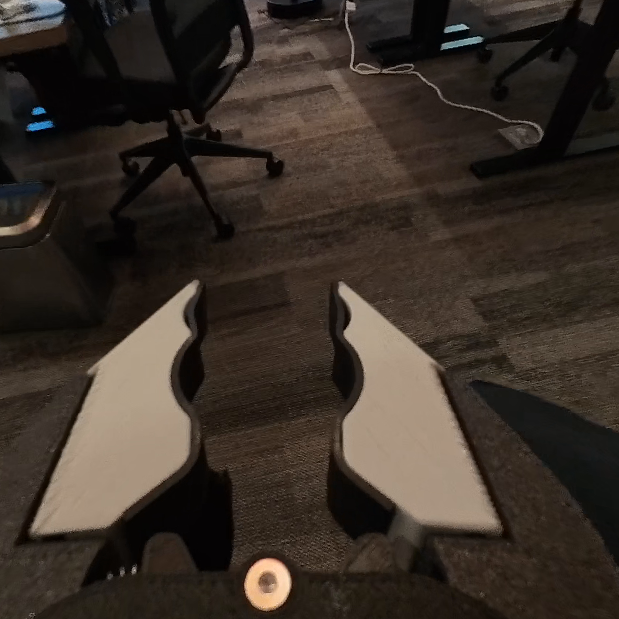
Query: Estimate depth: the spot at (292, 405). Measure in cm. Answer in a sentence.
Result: The depth is 101.4 centimetres.
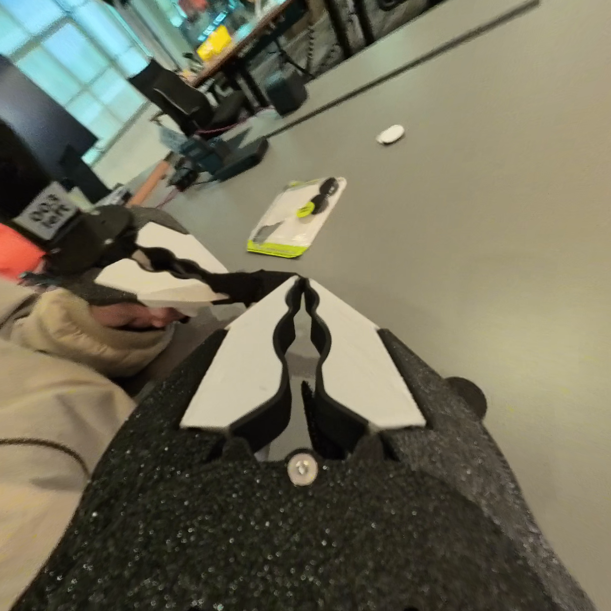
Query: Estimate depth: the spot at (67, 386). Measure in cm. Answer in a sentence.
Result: The depth is 23.7 centimetres.
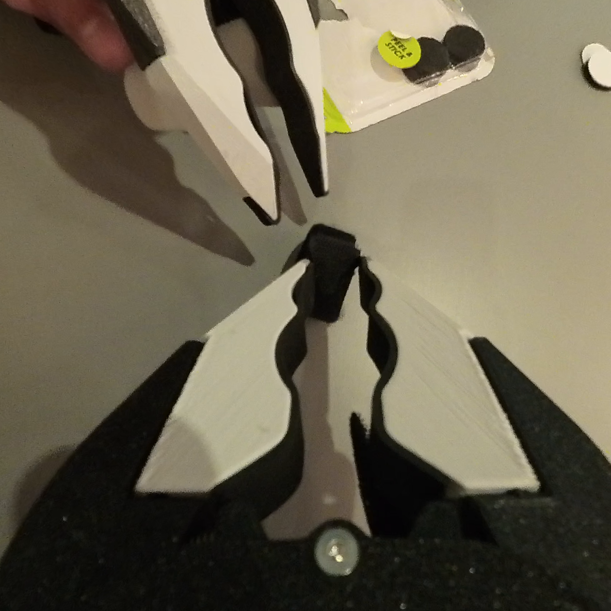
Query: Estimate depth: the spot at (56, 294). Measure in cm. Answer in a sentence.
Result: The depth is 18.9 centimetres.
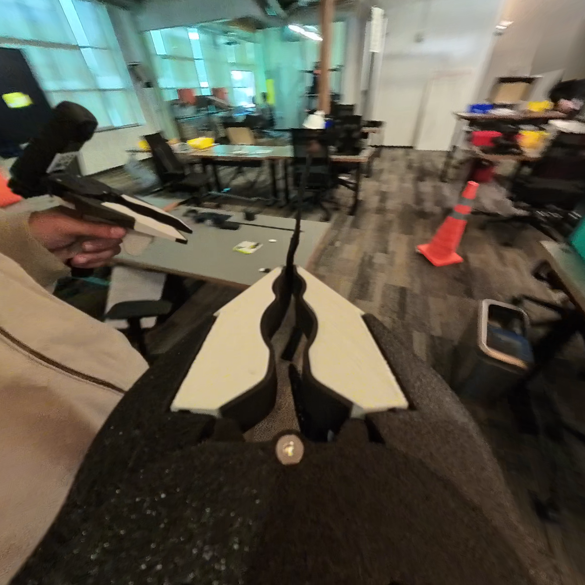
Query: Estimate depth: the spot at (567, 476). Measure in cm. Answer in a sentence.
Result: The depth is 106.8 centimetres.
